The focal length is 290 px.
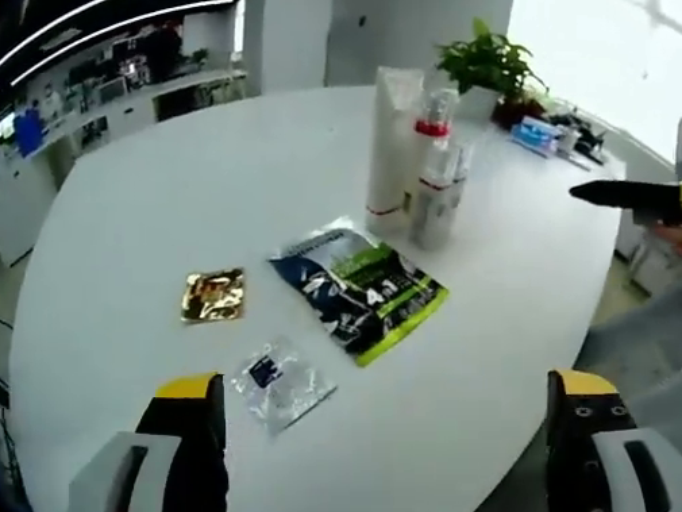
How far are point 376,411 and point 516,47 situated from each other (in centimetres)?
113.3

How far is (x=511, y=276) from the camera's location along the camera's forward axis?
283 mm

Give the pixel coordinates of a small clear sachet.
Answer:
(276, 380)

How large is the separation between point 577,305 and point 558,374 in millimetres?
251

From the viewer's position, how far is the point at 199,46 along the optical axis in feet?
12.057

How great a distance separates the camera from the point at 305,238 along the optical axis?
12.71 inches

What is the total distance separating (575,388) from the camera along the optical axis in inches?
2.73

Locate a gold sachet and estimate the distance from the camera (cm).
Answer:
[214, 295], 26.0 cm

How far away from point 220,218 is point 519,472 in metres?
0.414

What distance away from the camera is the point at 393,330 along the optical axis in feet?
0.769

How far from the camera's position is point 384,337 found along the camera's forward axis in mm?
230

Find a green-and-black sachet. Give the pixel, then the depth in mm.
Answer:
(357, 289), 265 mm

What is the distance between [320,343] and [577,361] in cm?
25.7

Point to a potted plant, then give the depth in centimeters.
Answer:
(492, 64), 70.4 centimeters

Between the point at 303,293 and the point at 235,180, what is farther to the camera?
the point at 235,180

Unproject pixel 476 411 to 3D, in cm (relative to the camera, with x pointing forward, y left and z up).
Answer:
(17.7, -9.9, -12.0)

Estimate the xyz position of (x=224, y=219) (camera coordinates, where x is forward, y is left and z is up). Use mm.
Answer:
(350, 153, 47)

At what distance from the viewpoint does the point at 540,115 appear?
742 mm

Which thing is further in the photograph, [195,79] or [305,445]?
[195,79]

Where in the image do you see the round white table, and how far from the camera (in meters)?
[161,191], 0.410 meters

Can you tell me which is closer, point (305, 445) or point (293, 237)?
point (305, 445)

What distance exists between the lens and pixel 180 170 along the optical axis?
46.4cm

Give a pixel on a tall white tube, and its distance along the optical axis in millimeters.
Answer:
(390,145), 255 millimeters
